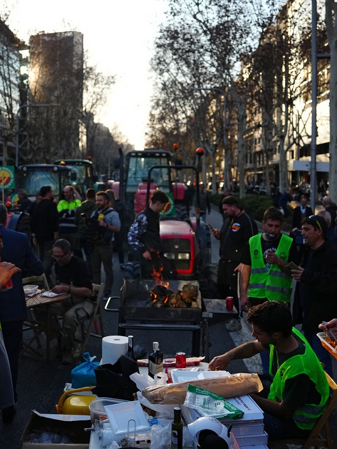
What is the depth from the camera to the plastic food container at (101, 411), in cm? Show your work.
Edge pixels: (89, 414), (127, 400)
Physical span across the line of sight ≈ 25.6 cm
Span in pixels = sqrt((127 - 89)^2 + (414 - 400)^2) = 40 px
Focal length ≈ 610 px
Depth = focal length * physical span / span in pixels = 610 * 25.6 / 40 = 390.4 cm
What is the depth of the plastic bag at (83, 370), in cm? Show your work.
Edge pixels: (85, 352), (85, 386)
Physical span across the line of sight ≈ 28.9 cm
Span in pixels = 386 - 352 = 34 px
Depth = focal length * physical span / span in pixels = 610 * 28.9 / 34 = 518.5 cm
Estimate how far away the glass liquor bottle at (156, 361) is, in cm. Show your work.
Edge pixels: (153, 342), (153, 377)
Physical span across the line of sight ≈ 27.2 cm
Span in pixels = 377 - 342 = 35 px
Depth = focal length * physical span / span in pixels = 610 * 27.2 / 35 = 474.1 cm
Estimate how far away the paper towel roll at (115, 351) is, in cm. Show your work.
Edge pixels: (113, 335), (113, 364)
Physical span across the line of sight ≈ 25.1 cm
Span in pixels = 364 - 335 = 29 px
Depth = focal length * physical span / span in pixels = 610 * 25.1 / 29 = 528.0 cm
